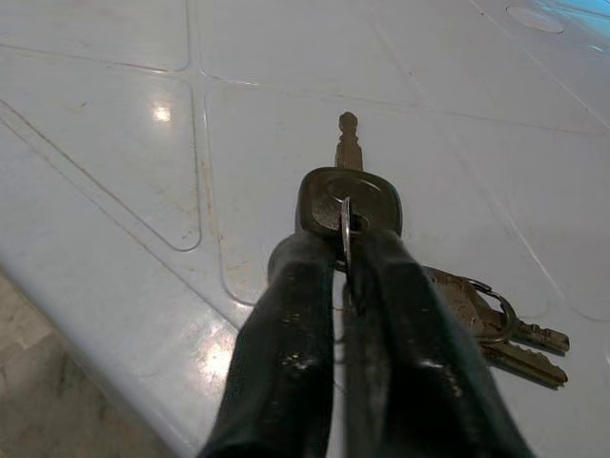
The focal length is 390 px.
**Please estimate how far the surface at (159, 119) lies from the surface at (256, 185).**
The distance separating the surface at (159, 119) and the surface at (256, 185) is roughly 4.8 cm.

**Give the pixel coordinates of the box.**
This photo doesn't show any box.

**Locate the white table and estimate the distance from the camera (centimetres).**
(114, 143), 13.0 cm

**Under 10 cm from the camera, the surface at (39, 28)?**
no

**Point to any keys.**
(381, 205)

